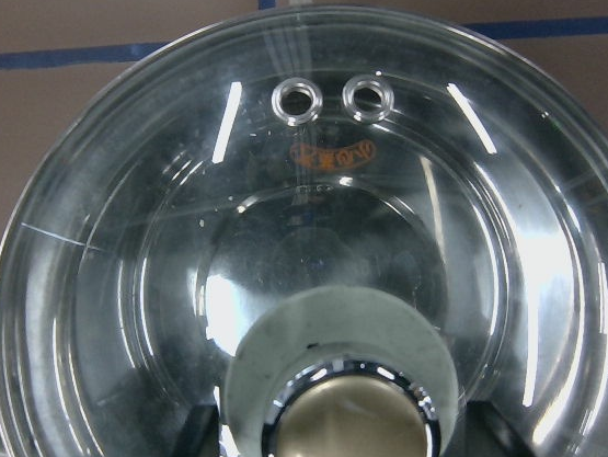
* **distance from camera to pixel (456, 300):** 0.26 meters
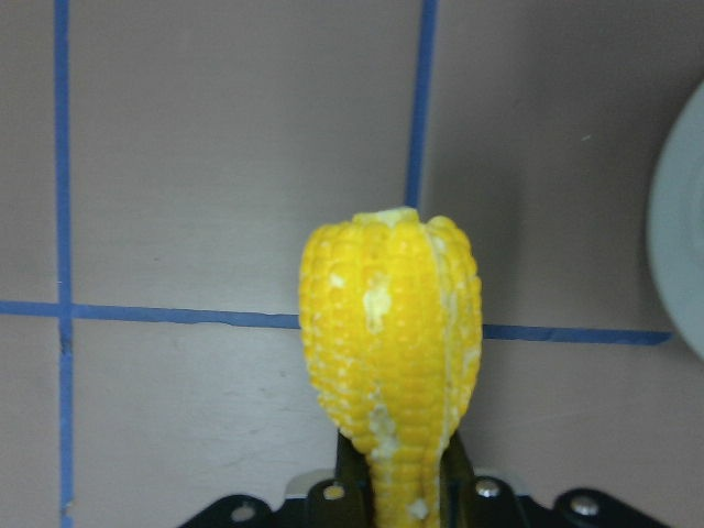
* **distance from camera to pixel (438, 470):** 0.14 meters
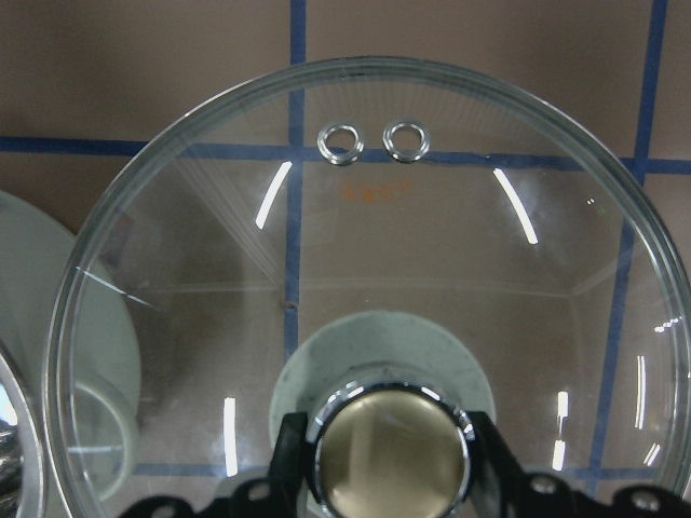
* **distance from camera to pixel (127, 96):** 0.32 meters
